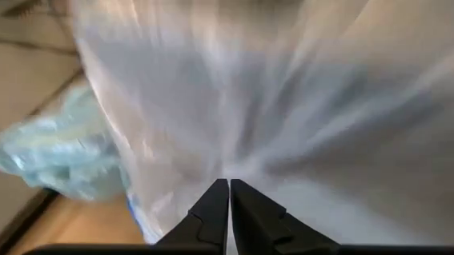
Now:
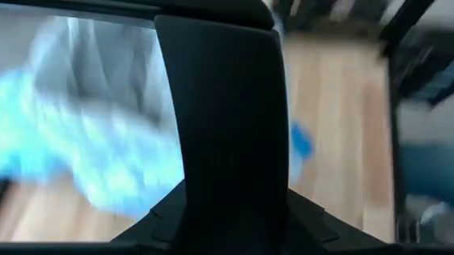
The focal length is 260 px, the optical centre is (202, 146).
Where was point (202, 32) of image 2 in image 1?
moved
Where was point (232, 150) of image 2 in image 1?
moved
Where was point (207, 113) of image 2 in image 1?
moved
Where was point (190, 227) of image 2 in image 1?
on the gripper
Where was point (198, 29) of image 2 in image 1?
moved
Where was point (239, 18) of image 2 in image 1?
moved
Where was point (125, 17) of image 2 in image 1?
moved
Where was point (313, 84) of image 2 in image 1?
out of view
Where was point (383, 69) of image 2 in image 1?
out of view
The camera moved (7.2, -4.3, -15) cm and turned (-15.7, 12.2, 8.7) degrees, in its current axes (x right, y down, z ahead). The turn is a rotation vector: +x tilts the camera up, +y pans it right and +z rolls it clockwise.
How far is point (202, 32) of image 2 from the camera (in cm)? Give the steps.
Same point in image 1: it moved, so can't triangulate
Depth ~ 6.5 cm
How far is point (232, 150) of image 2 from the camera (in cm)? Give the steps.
Same point in image 1: it moved, so can't triangulate
Depth ~ 7.4 cm
